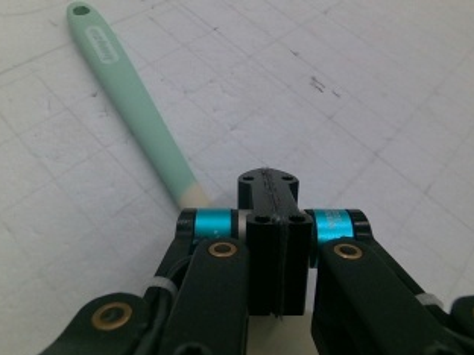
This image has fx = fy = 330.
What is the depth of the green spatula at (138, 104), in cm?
12.6
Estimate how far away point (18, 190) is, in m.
0.110
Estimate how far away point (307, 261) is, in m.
0.076
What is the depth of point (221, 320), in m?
0.051
